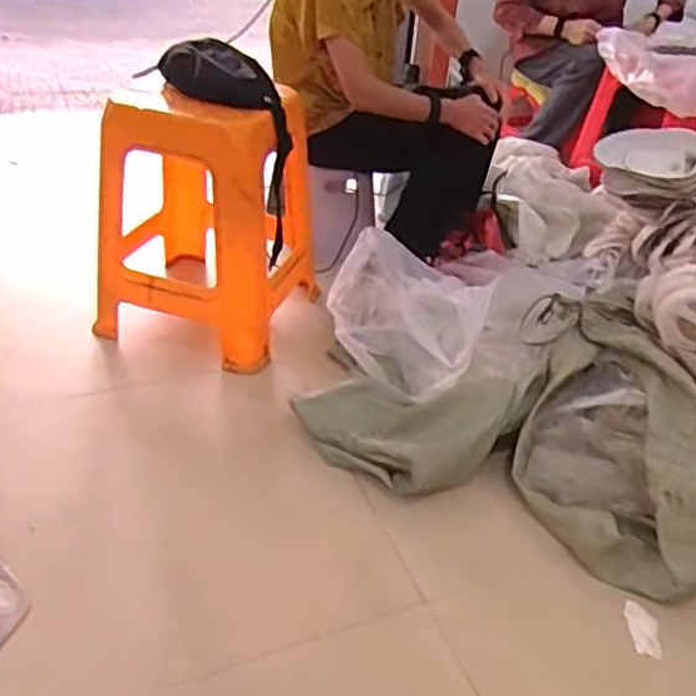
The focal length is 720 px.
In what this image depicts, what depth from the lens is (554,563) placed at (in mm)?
1125

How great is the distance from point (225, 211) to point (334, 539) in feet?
2.03

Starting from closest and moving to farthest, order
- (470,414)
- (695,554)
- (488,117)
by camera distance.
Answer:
(695,554), (470,414), (488,117)

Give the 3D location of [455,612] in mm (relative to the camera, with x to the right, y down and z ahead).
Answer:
(156, 381, 1054)

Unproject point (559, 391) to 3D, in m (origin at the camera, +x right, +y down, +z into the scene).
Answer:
(0.380, 0.078, 1.290)

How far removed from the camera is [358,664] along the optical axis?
97.2 centimetres

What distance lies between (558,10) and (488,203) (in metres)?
0.91

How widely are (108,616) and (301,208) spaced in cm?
94.4

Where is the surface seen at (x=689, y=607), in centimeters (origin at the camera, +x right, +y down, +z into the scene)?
(49.9, 37.9, 106.3)

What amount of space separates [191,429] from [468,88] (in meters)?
1.06

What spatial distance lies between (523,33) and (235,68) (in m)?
1.51

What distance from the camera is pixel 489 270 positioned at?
1.66 m

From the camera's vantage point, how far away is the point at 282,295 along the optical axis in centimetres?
156.6

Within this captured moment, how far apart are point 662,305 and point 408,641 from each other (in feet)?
2.25

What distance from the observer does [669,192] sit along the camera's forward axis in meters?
1.68

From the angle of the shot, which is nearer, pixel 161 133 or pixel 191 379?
pixel 161 133

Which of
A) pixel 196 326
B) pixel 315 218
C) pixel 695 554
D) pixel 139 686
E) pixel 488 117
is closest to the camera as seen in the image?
pixel 139 686

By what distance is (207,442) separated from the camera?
1.29 metres

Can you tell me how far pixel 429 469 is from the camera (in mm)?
1177

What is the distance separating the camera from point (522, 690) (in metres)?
1.00

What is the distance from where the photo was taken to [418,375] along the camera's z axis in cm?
142.8

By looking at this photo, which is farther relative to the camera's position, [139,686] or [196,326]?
[196,326]

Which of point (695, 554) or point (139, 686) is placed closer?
point (139, 686)
